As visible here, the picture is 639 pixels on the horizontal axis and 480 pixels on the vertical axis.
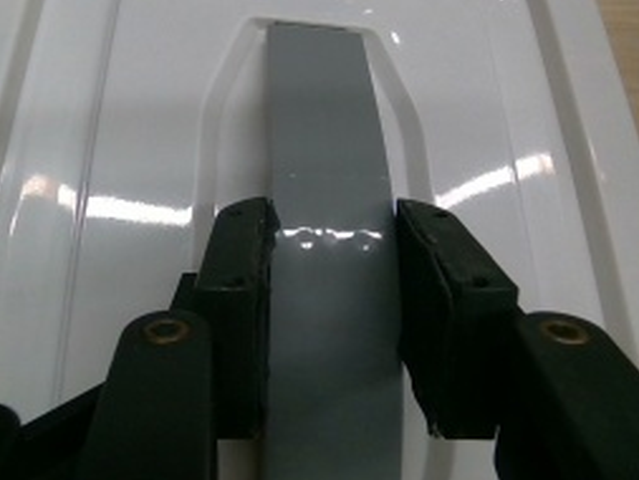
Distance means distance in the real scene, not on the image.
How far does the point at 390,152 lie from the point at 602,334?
0.098m

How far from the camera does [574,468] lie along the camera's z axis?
0.057m

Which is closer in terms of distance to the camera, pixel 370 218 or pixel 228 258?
pixel 228 258

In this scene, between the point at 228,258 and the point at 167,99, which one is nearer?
the point at 228,258

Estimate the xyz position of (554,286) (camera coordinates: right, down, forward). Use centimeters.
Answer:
(6.5, 1.3, 15.7)

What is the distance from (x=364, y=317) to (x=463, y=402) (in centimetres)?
2.3

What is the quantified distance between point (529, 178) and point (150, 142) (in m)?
0.112

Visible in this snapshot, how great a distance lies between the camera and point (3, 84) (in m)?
0.132

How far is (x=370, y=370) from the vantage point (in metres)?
0.096

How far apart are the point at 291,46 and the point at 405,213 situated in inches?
2.99

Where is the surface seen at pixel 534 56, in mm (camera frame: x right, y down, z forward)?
(71, -61, 184)

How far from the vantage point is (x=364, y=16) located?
17.6cm

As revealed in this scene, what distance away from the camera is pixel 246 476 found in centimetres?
9.6

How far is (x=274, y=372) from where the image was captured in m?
0.092

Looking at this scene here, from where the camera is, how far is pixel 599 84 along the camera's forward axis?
0.589 ft

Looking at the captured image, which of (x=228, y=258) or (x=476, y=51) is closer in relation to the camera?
(x=228, y=258)

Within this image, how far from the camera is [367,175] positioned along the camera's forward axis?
117mm
